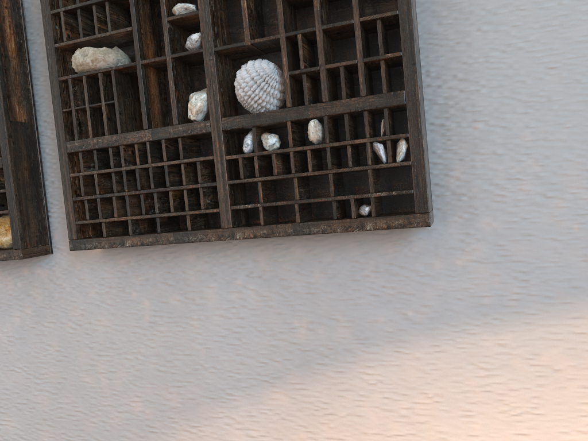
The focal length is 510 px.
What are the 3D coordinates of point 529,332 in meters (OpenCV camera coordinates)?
(0.26, 0.13, 0.55)

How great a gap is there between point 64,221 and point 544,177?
0.64 meters

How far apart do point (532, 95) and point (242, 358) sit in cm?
47

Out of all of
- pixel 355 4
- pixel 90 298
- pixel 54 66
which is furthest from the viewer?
pixel 90 298

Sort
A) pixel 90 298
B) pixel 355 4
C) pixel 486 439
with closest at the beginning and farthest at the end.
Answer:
pixel 355 4 → pixel 486 439 → pixel 90 298

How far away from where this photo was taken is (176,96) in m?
0.61

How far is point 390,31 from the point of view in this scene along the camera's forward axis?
576 millimetres

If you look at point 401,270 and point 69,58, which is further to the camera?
point 69,58

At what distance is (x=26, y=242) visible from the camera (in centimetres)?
71

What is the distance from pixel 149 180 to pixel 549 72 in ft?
1.59

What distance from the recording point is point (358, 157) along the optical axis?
0.59 metres

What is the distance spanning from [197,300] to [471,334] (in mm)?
349

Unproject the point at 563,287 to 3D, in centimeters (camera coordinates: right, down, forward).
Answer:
(29, 8, 54)

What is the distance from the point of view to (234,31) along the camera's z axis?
64 centimetres

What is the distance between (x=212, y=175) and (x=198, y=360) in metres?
0.25

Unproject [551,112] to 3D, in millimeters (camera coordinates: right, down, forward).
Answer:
(274, -111, 542)

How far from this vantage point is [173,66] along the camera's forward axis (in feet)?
2.01

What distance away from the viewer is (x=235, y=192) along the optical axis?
2.02 feet

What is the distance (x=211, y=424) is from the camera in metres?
0.68

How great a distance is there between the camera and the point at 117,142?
2.11ft

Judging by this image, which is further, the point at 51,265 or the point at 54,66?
the point at 51,265

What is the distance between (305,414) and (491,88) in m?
0.45

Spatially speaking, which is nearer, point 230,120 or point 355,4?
point 355,4
